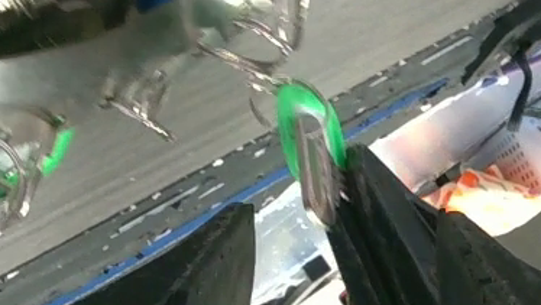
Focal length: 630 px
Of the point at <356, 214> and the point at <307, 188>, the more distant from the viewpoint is the point at <356, 214>.
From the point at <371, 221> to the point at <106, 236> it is five inches.
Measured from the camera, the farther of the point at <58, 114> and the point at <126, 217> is the point at <126, 217>.
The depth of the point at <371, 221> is six inches.
